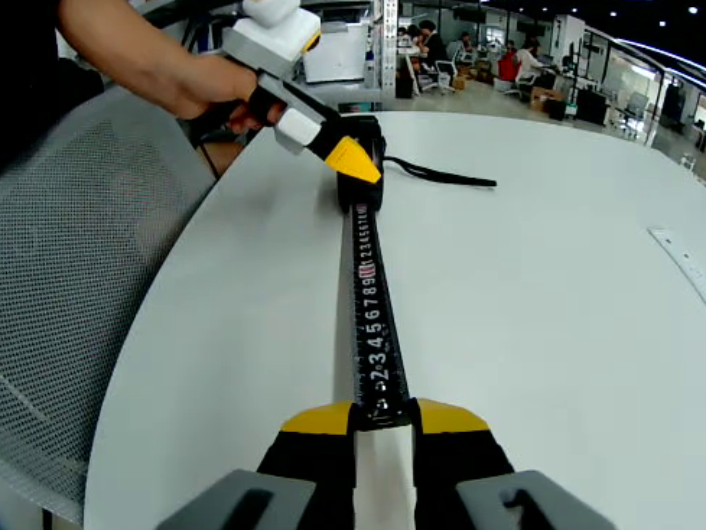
Operator: What depth does the camera see point 560,91 at? Tell me briefly.
Robot: It's 329.0 cm away.
Operator: Point 459,107 is how far from point 400,136? Tell me briefly.
Robot: roughly 345.7 cm
Operator: How far is point 588,58 from where the picture was taken? Tell me briefly.
Robot: Its depth is about 321.9 cm.
Operator: Which is more close to camera, point 344,383 or point 225,162? Tell me briefly.
Robot: Point 344,383, it seems.
Operator: Please report the distance between the lens and point 374,422. Tell me briefly.
Robot: The depth is 11.3 cm.
Operator: Any idea how far point 225,162 is from point 374,422? Tell me briefly.
Robot: Looks like 108.8 cm.
Operator: How far off is point 459,107 from whoever took this picture? Tell me briefly.
Robot: Estimated at 321.6 cm.
Operator: What's the length of the vector from point 560,91 to point 344,383? Tell me briefly.
Robot: The distance is about 518.0 cm.
